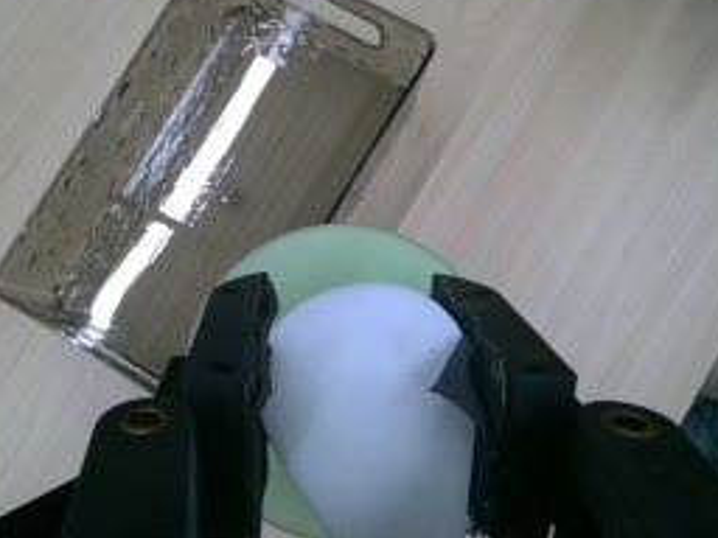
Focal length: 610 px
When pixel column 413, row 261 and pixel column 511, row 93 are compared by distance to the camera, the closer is pixel column 413, row 261.
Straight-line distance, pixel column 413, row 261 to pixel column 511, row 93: 12.4 in.
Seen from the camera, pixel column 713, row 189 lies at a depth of 17.2 in.
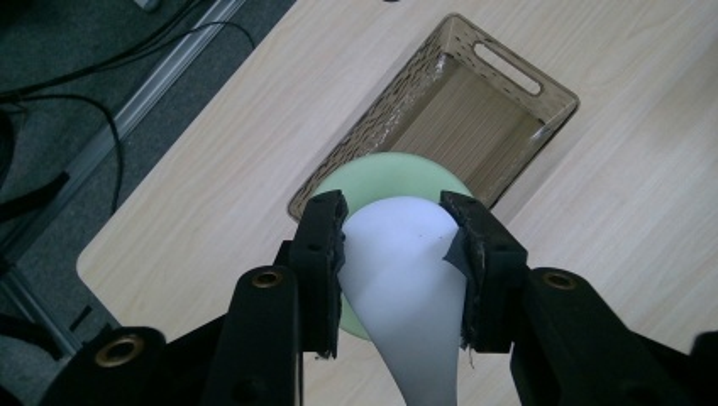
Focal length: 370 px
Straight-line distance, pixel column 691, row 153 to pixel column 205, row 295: 22.5 in.
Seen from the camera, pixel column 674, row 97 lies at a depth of 15.6 in.
